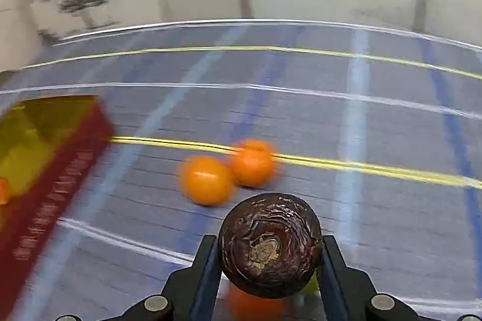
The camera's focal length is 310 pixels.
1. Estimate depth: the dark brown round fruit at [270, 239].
4.0in.
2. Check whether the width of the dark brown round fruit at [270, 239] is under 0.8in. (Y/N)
N.
